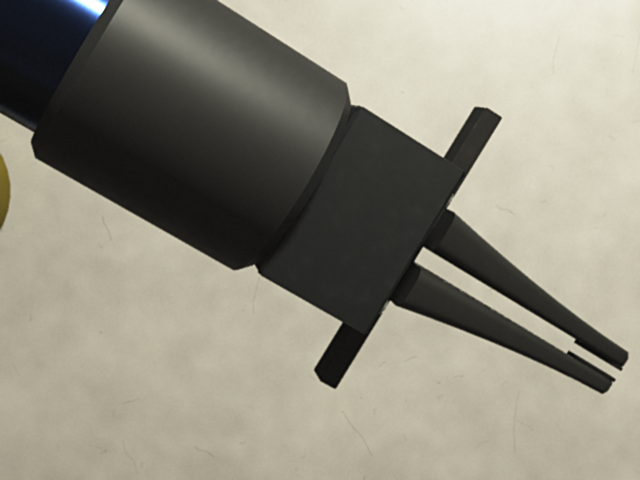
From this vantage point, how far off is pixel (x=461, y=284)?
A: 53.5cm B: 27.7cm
A: 53.5cm
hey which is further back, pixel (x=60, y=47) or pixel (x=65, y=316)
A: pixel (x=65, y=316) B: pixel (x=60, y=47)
A: pixel (x=65, y=316)
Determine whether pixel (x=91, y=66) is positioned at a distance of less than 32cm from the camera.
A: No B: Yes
B: Yes
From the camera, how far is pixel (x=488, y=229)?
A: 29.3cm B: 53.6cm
B: 53.6cm
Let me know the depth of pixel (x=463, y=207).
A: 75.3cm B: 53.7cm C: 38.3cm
B: 53.7cm
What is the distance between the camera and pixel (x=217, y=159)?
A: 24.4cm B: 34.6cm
A: 24.4cm
